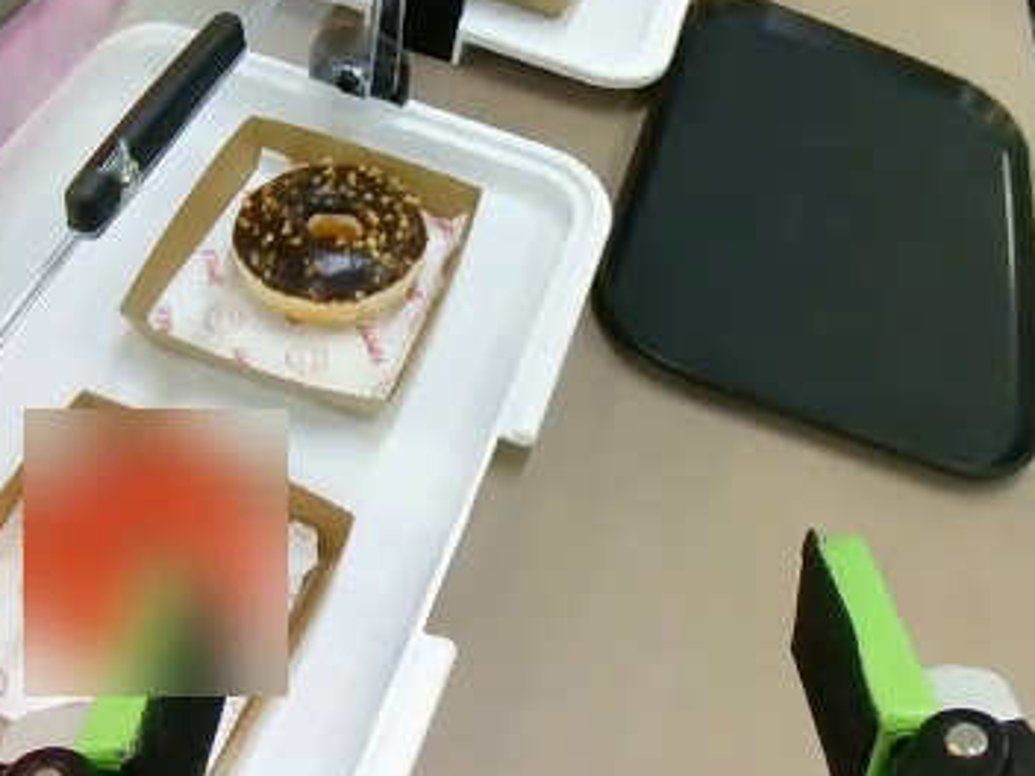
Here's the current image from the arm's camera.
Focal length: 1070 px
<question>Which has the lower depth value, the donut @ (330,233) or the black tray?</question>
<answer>The donut is closer.</answer>
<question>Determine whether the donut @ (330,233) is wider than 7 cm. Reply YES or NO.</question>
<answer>YES</answer>
